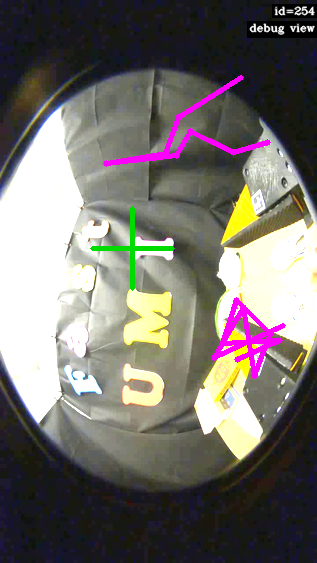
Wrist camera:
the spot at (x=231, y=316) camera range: 54.6 centimeters.
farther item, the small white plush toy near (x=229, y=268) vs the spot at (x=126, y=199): The spot at (x=126, y=199).
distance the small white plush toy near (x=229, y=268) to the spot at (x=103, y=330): 95.3 centimeters.
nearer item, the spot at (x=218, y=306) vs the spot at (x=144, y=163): The spot at (x=218, y=306).
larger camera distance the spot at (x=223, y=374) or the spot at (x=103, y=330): The spot at (x=103, y=330).
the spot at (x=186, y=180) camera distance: 82.5 centimeters.
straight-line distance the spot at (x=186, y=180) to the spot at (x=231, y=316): 92.4 centimeters.
